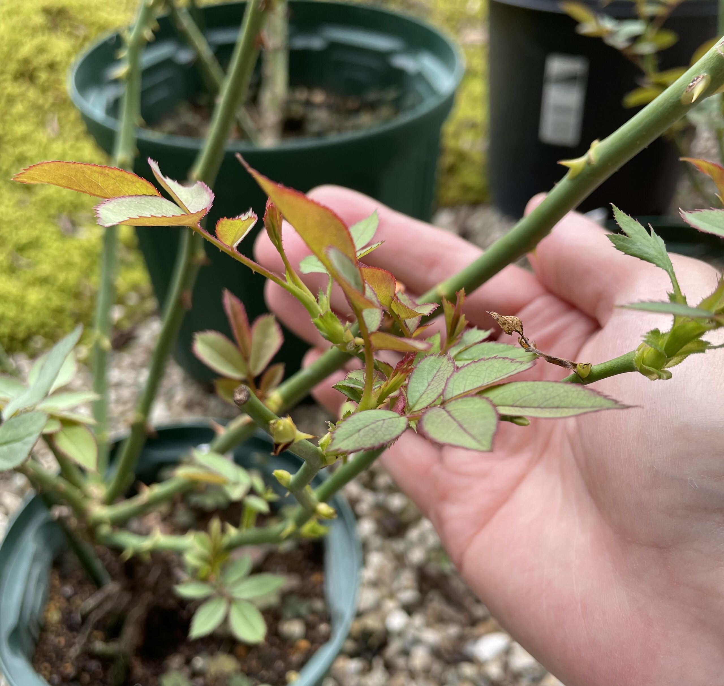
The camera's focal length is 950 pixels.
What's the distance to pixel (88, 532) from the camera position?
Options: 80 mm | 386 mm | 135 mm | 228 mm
386 mm
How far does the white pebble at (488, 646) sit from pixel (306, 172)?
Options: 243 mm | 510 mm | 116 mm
243 mm
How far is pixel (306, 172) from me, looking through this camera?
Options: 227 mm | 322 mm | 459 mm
459 mm
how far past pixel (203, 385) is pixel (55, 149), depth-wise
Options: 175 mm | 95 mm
95 mm
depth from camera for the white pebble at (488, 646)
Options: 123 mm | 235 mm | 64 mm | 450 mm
450 mm
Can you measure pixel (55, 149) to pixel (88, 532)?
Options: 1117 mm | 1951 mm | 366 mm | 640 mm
366 mm
